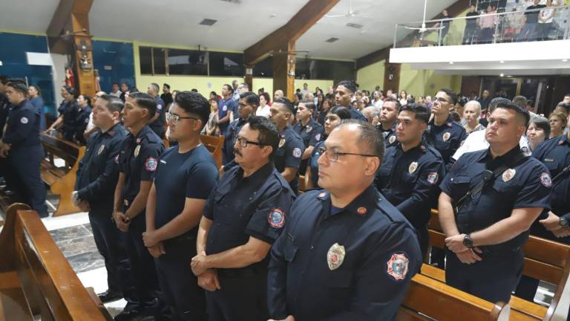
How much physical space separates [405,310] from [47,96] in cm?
1106

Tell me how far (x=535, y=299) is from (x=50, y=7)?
10686 mm

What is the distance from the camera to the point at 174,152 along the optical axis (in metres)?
2.06

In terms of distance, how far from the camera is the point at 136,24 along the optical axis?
10211 mm

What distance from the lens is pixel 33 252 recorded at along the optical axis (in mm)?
1860

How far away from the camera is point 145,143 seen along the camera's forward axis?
92.3 inches

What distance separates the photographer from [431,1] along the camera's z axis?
13.4 m

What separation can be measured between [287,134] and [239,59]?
36.9 feet

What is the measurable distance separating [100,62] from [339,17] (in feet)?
25.6

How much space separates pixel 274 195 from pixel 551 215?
2006 mm

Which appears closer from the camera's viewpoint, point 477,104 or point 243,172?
point 243,172

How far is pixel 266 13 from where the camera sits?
1105 centimetres

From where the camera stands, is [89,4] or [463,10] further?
[463,10]

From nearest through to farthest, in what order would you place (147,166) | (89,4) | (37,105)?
1. (147,166)
2. (37,105)
3. (89,4)

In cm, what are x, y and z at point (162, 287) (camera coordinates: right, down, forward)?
(-73, 75, 212)

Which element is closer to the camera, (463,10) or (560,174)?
(560,174)

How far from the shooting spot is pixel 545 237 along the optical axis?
8.55 ft

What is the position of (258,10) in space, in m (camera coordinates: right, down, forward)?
(-0.79, -4.49, 10.80)

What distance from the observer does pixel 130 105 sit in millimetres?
2441

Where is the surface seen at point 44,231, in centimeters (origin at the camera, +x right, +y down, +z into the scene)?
(-125, 37, 188)

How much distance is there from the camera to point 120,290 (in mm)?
2732

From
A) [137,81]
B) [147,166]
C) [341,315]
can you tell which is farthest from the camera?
[137,81]

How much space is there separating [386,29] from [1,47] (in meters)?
12.5
